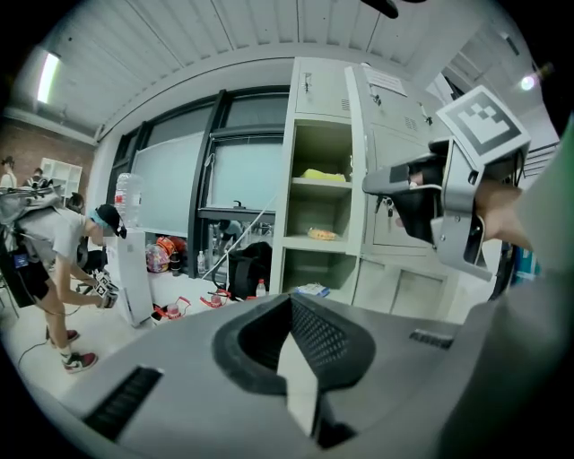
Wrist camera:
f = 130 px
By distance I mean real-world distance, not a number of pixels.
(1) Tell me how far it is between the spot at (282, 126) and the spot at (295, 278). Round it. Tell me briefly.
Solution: Straight-line distance, the spot at (282, 126) to the spot at (295, 278): 129cm.
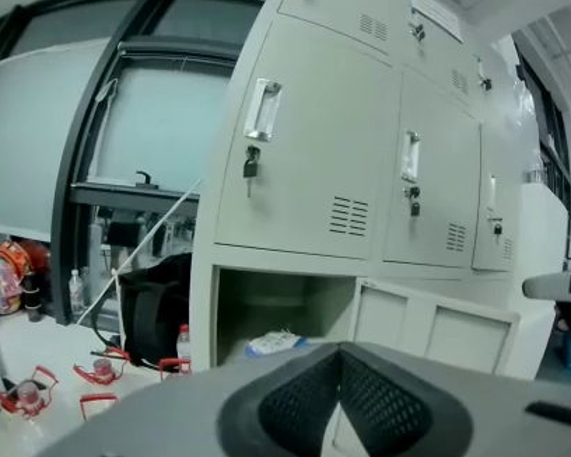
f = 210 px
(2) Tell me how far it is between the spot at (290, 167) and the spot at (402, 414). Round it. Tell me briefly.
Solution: Straight-line distance, the spot at (290, 167) to the spot at (402, 414): 33cm.
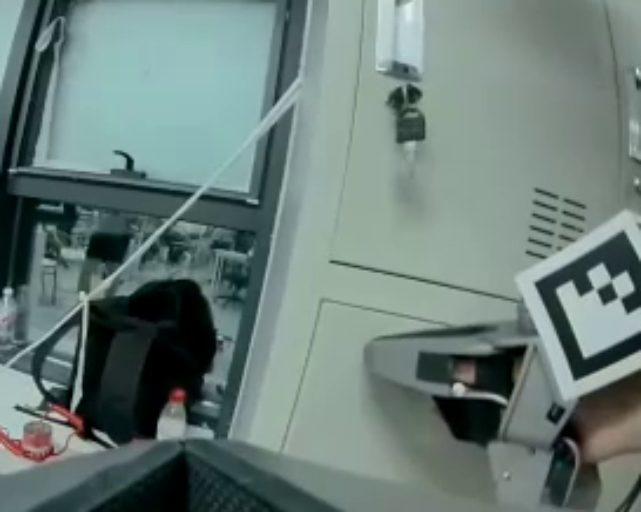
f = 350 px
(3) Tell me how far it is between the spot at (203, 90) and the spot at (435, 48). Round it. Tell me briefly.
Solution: Straight-line distance, the spot at (203, 90) to the spot at (435, 48): 90cm.
